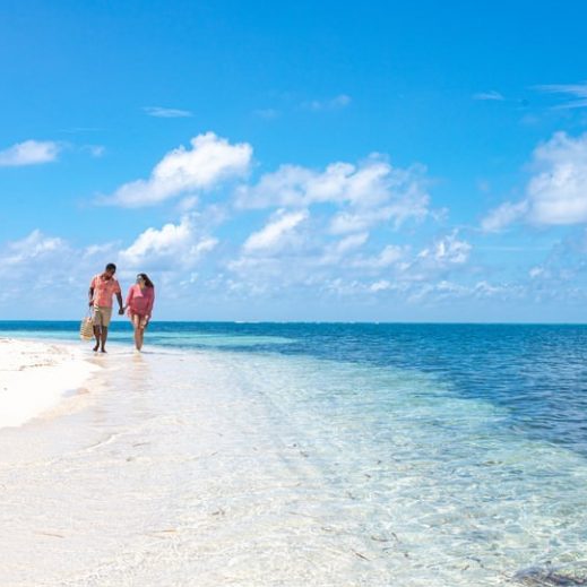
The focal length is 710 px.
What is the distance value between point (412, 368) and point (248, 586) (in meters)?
22.4

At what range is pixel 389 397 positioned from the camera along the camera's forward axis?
15.9 metres

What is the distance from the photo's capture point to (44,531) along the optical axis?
16.8 feet

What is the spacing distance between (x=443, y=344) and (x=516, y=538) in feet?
163

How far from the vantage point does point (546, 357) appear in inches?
1417

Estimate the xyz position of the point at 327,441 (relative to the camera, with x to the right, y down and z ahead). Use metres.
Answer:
(0.47, 2.05, 9.83)

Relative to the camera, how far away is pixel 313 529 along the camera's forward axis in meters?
5.59

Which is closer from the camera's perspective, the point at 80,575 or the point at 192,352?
the point at 80,575

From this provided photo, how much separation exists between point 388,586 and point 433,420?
8182 millimetres

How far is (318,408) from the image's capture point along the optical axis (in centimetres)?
1346

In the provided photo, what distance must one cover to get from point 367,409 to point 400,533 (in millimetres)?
7809

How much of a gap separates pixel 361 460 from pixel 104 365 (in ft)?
44.8

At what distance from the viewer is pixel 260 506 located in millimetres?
6245

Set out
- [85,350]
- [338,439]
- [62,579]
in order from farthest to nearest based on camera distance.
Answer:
[85,350]
[338,439]
[62,579]

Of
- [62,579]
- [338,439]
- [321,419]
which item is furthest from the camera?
[321,419]

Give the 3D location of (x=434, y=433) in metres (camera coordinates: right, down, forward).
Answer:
(2.15, 2.14, 10.92)

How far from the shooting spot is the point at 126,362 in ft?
73.9

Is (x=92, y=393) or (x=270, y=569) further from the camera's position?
(x=92, y=393)

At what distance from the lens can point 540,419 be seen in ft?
43.1

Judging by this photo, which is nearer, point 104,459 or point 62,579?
point 62,579

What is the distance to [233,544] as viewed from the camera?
16.8ft

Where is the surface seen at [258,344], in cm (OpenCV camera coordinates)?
(-237, 345, 4792)

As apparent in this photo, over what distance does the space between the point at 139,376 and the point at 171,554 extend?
13315 mm
